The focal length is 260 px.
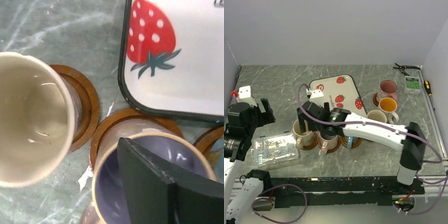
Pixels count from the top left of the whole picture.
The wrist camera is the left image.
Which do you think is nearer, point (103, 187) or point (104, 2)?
point (103, 187)

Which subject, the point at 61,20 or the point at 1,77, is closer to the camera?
the point at 1,77

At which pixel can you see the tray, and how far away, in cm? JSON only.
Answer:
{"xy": [217, 44], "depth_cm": 31.2}

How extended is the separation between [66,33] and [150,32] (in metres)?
0.097

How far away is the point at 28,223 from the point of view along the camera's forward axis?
325mm

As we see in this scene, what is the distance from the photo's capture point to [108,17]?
0.311 metres

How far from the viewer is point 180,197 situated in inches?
3.13

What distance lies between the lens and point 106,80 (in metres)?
0.316

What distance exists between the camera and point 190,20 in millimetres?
310

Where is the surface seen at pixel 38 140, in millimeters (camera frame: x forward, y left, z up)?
(299, 86, -33)

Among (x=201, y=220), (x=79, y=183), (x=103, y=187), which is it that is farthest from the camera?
(x=79, y=183)

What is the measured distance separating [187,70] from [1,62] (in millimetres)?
211

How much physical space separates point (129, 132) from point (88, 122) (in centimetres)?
10.1

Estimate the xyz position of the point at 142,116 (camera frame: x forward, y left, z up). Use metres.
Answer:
(0.310, -0.032, -0.005)

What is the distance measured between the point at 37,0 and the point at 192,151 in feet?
0.805

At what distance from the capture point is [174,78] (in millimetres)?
313

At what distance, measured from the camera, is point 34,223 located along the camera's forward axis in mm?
325

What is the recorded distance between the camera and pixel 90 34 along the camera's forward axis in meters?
0.312
